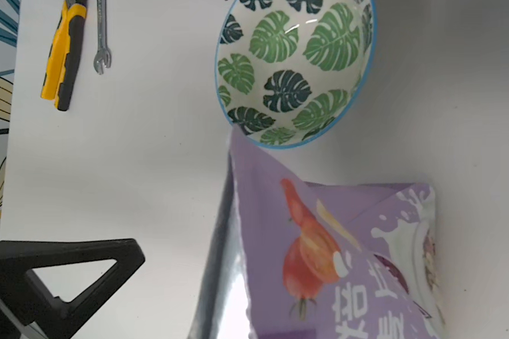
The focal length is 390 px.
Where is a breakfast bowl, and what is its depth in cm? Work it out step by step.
Location: (295, 46)
Endpoints: (228, 13), (364, 81)
Size in pixels = √((364 - 228)² + (81 - 13)²) = 152 px
True size ≈ 11.2 cm
Distance from the camera = focal length × true size / size in pixels = 390 × 11.2 / 152 = 28.7 cm
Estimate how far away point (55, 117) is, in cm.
53.5
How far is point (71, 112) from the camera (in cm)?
51.1
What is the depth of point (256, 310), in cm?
9.6
